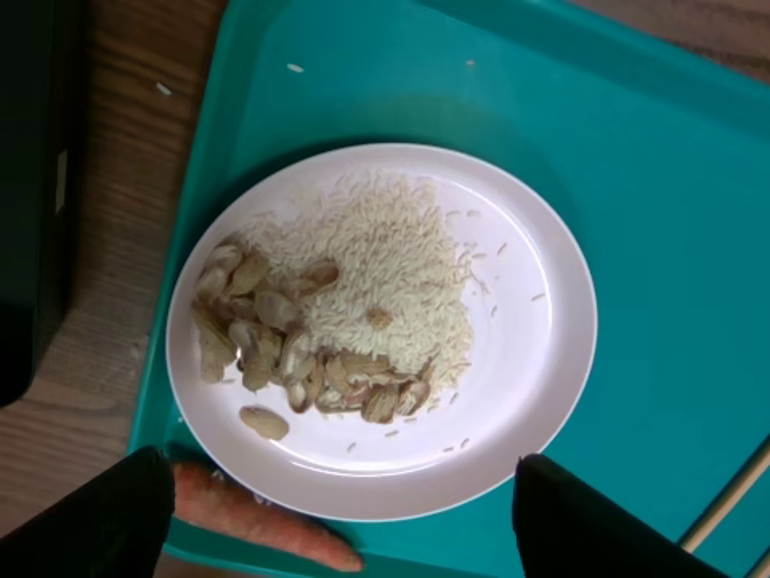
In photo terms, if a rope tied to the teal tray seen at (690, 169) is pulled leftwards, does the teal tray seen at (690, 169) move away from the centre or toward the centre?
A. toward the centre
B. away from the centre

A

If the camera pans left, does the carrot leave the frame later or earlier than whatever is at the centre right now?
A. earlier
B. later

B

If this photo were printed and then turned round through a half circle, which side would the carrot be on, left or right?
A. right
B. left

A

